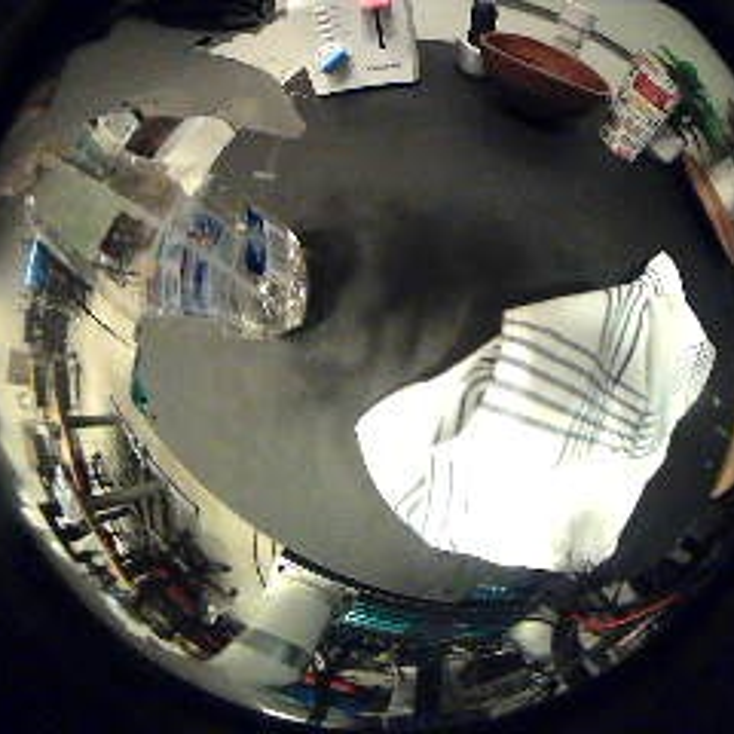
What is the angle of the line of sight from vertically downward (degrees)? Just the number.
12
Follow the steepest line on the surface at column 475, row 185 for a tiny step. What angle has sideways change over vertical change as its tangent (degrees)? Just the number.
90
